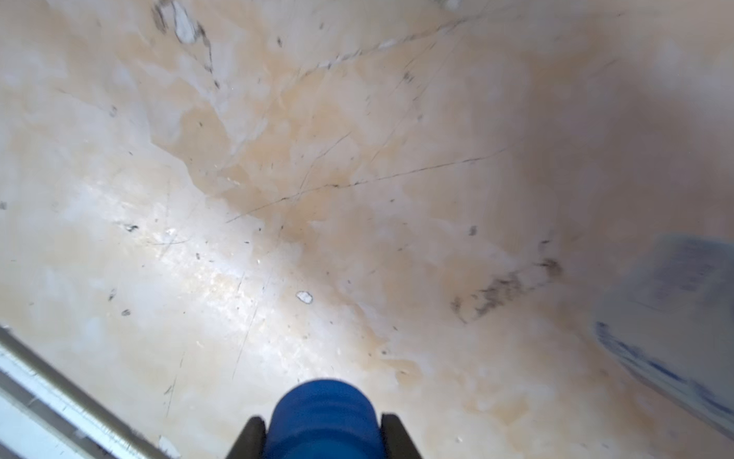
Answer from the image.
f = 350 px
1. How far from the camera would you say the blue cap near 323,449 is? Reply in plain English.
Maybe 7.9 centimetres.
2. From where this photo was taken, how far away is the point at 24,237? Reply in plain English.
The camera is 14.2 centimetres from the point at 24,237.
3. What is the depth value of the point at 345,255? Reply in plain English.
Its depth is about 17.1 centimetres.
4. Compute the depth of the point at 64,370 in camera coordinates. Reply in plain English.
Depth: 15.2 centimetres.
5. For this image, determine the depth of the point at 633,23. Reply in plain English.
It's about 18.4 centimetres away.
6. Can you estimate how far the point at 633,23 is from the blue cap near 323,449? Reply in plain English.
~21.9 centimetres
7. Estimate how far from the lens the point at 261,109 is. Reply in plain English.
About 15.6 centimetres.
